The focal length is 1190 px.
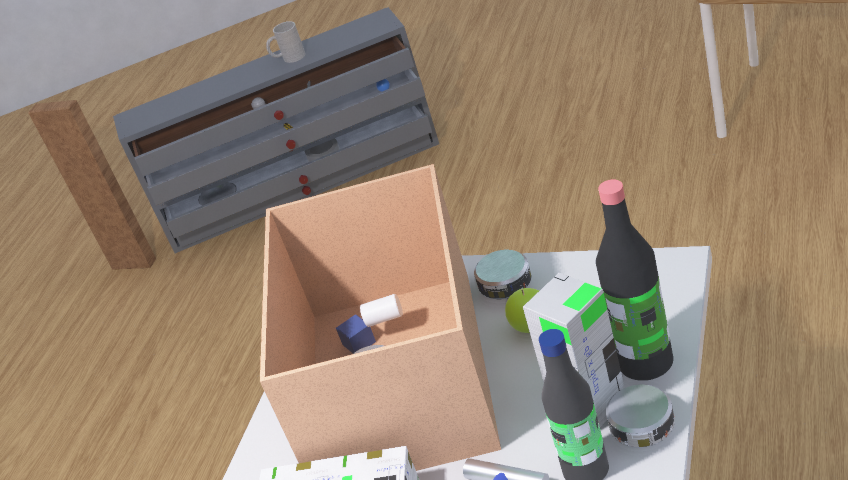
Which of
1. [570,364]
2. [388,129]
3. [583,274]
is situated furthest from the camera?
[388,129]

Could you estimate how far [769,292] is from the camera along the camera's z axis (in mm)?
2859

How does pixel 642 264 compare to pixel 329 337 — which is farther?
pixel 329 337

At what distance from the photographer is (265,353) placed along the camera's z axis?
1.515 m

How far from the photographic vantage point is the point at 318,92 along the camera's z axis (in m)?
3.415

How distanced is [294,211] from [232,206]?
1807 millimetres

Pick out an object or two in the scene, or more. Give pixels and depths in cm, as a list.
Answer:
- can (502, 274): 181.4 cm
- box (581, 334): 147.5 cm

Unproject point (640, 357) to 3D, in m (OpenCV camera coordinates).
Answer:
(0.289, 0.157, 1.588)

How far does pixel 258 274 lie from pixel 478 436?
1981mm

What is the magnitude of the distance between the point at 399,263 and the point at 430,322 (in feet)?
0.353

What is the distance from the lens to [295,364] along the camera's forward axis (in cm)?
167.3

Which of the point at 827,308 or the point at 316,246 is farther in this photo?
the point at 827,308

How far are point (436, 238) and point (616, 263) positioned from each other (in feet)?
1.311

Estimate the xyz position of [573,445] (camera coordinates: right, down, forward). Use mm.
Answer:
(182, 251, 1452)

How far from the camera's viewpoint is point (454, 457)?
1583mm

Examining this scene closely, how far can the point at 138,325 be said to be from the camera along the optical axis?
134.43 inches

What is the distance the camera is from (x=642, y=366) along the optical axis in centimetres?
159.8

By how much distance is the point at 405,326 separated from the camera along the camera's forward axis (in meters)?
1.827
